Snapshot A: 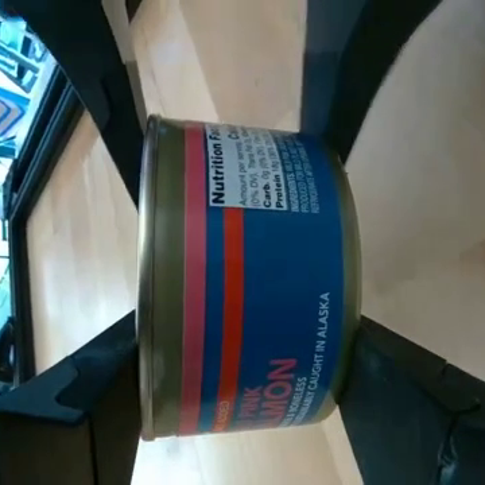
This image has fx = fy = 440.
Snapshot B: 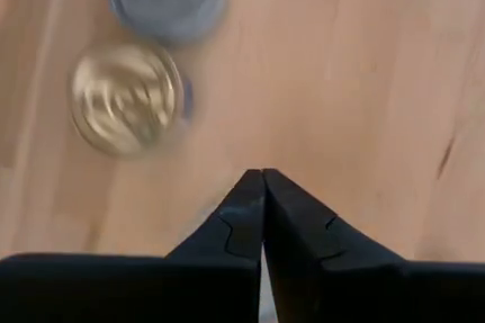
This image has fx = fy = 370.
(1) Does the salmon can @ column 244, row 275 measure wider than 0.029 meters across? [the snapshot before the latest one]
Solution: yep
